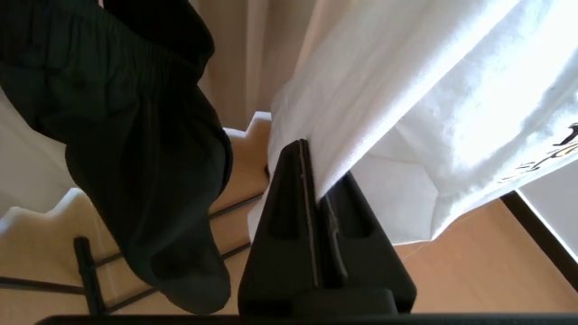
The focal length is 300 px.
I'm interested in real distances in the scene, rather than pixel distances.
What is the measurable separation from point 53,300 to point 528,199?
1.894 metres

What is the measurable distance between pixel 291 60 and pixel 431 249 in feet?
3.196

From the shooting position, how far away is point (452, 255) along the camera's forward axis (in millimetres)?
1246

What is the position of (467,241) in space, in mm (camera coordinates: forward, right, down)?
(1288, 800, 342)

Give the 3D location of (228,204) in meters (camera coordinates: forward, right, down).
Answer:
(1.198, -0.235, 0.164)

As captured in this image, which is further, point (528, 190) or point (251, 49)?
point (528, 190)

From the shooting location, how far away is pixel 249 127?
1392 mm

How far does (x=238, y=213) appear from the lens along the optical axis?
3.885 ft

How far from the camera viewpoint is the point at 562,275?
4.146ft

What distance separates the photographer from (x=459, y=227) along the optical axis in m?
1.317

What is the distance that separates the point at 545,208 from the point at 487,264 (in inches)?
14.09

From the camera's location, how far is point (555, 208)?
1.231m

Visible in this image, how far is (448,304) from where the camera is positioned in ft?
3.753

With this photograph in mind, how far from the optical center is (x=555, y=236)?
4.149 ft

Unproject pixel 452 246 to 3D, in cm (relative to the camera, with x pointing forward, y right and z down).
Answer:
(126.9, 72.1, 35.7)

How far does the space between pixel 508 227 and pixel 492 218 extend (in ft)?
0.245

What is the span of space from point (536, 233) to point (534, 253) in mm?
90

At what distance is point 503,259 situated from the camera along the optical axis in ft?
4.158

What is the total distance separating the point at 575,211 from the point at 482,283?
46.7 centimetres
